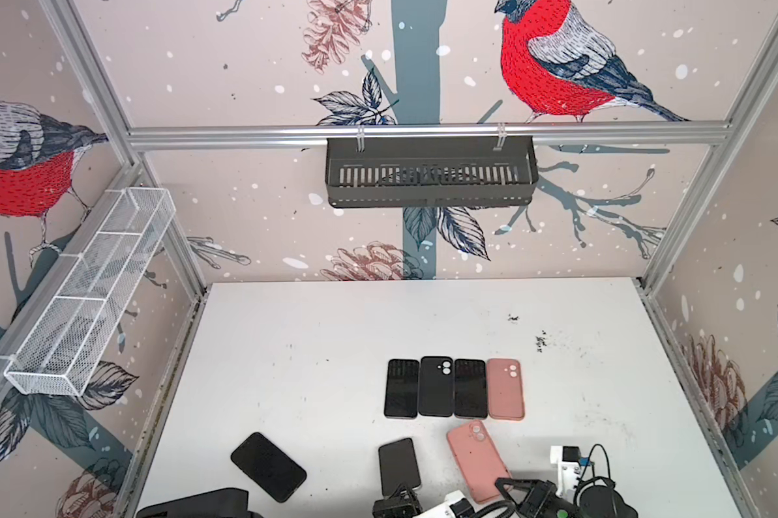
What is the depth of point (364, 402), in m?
1.01
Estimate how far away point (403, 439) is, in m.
0.94
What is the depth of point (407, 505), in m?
0.71
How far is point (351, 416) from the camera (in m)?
1.00
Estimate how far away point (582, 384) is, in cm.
108.5
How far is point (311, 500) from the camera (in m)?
0.89
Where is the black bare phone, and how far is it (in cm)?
(469, 374), 106.4 cm
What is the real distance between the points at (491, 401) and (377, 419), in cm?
24.5
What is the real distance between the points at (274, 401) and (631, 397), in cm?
77.6
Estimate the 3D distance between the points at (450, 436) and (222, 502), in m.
0.51
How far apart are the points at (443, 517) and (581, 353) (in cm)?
57.6
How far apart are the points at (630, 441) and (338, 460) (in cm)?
58.3
